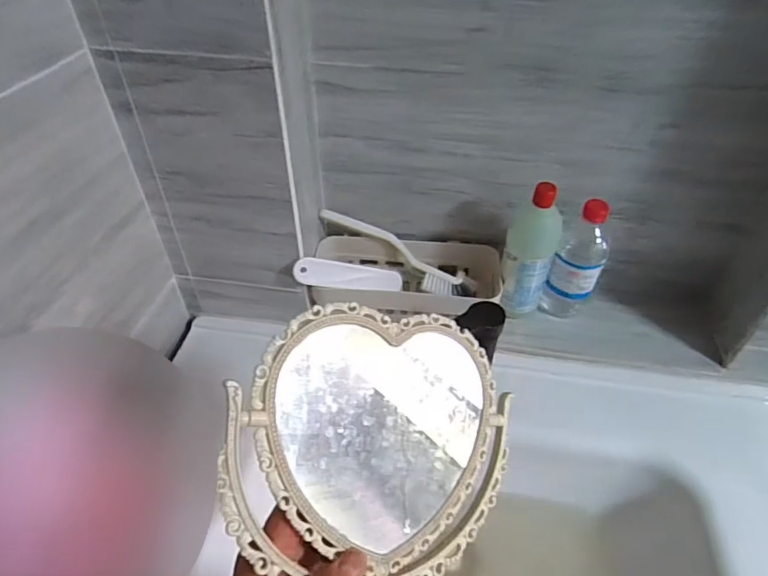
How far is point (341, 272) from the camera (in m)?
0.672
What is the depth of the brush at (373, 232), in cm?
71.6
